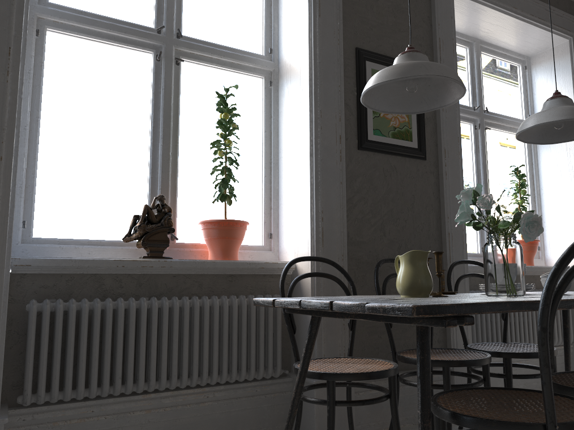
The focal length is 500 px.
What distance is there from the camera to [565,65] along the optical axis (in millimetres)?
4056

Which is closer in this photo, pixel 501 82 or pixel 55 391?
pixel 55 391

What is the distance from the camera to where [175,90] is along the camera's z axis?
279cm

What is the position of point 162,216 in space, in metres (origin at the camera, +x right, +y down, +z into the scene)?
(-0.62, 0.01, 2.51)

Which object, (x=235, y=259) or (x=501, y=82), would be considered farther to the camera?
(x=501, y=82)

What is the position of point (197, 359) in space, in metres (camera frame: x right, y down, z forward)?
(-0.42, 0.68, 2.38)

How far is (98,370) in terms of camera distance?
227 cm

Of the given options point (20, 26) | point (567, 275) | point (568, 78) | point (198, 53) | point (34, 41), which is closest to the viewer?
point (567, 275)

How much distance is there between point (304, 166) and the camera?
273 centimetres

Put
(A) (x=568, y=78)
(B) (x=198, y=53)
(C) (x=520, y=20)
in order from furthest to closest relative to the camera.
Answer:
(A) (x=568, y=78), (C) (x=520, y=20), (B) (x=198, y=53)

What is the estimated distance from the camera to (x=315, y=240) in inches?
103

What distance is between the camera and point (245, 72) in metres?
3.02

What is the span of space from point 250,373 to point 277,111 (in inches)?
60.1

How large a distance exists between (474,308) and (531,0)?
3.48 meters

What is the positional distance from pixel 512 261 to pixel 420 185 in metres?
1.41

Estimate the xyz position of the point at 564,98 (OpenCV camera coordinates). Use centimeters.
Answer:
(125, -52, 220)

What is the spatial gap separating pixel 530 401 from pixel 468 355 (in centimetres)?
94

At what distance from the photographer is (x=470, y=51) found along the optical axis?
4.03m

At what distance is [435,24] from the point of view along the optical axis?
3.26 metres

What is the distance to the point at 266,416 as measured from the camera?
8.54ft

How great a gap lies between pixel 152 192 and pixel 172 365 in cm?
90

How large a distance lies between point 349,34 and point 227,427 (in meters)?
2.26

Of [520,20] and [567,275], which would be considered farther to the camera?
[520,20]
